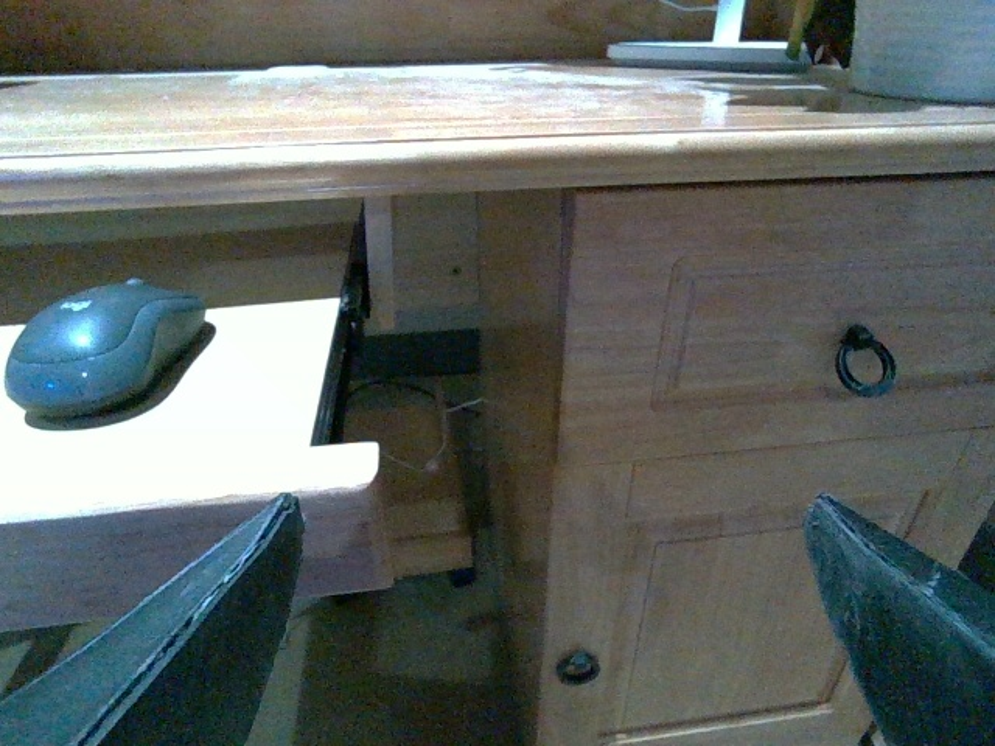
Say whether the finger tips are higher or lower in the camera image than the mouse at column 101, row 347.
lower
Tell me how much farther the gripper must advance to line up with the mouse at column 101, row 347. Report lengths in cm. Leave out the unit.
14.0
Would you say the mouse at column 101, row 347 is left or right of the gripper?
left
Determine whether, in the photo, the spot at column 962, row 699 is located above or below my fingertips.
below
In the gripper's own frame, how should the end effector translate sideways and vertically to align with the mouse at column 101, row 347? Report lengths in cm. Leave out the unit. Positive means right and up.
-16.4, -4.0
